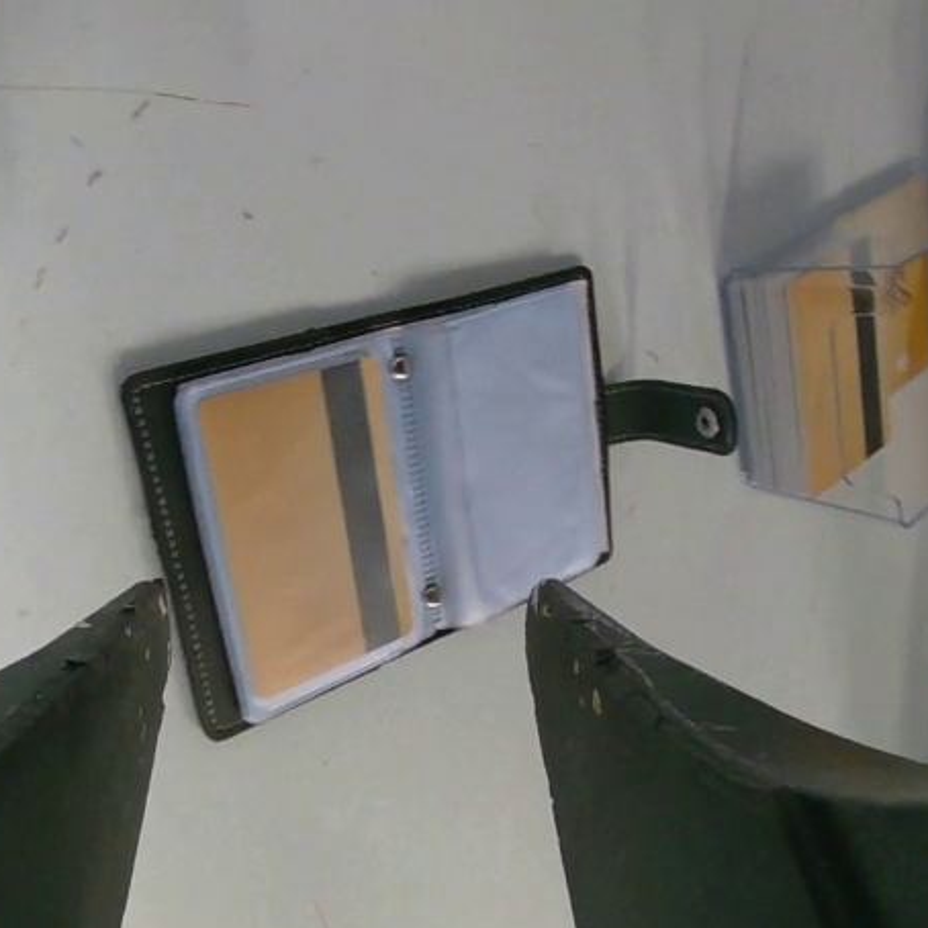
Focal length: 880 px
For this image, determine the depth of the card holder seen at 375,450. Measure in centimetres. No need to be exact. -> It's roughly 25cm from the lens.
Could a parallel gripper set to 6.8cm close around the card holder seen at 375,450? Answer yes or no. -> No
